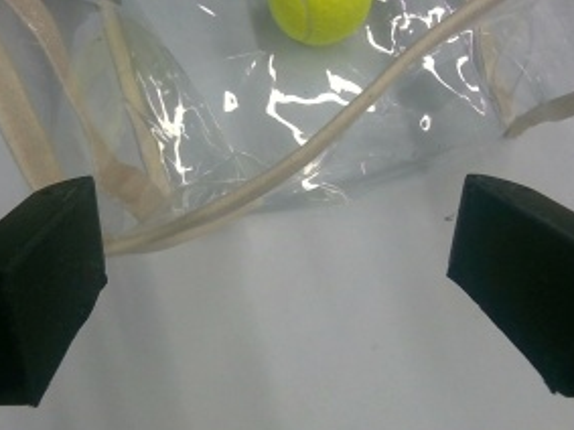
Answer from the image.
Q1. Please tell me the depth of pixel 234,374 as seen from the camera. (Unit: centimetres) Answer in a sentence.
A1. Pixel 234,374 is at a depth of 27.6 cm.

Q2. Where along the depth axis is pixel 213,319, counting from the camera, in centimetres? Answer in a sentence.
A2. The depth of pixel 213,319 is 27.9 cm.

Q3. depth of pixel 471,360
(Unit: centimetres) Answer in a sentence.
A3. The camera is separated from pixel 471,360 by 29.6 cm.

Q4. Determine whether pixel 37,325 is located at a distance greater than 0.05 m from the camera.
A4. Yes.

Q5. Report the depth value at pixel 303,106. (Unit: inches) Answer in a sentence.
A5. Pixel 303,106 lies at roughly 12.0 in from the camera.

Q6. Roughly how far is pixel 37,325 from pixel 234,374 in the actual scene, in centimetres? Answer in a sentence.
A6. The distance separating pixel 37,325 and pixel 234,374 is roughly 22.4 cm.

